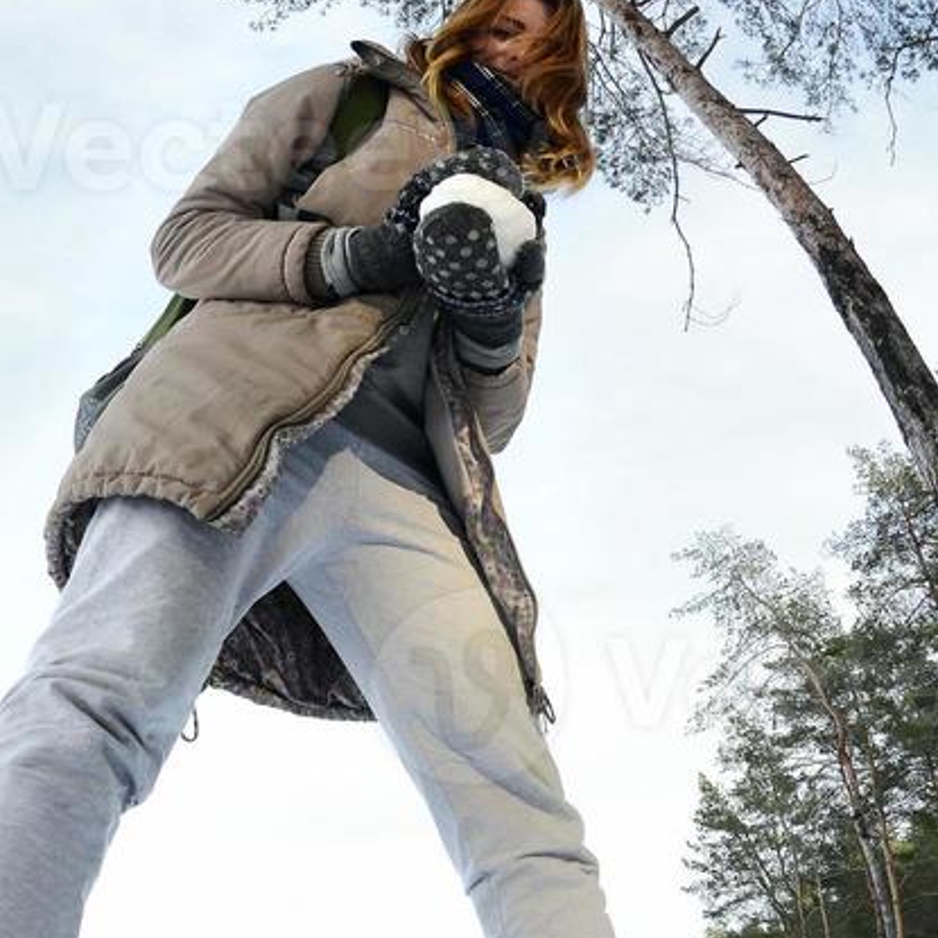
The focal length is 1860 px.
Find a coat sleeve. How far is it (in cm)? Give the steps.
Position in the image: (247, 200)
Opposite edges: (200, 301), (317, 66)
Span in pixels = sqrt((317 - 200)^2 + (301 - 66)^2) = 263 px
Physical span ≈ 28.6 cm
Distance from the camera = focal length * physical span / span in pixels = 1860 * 28.6 / 263 = 202.3 cm
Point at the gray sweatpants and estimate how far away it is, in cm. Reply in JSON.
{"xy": [150, 699], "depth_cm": 174.2}
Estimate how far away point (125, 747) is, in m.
1.73
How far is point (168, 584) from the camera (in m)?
1.79
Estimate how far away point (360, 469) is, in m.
1.97
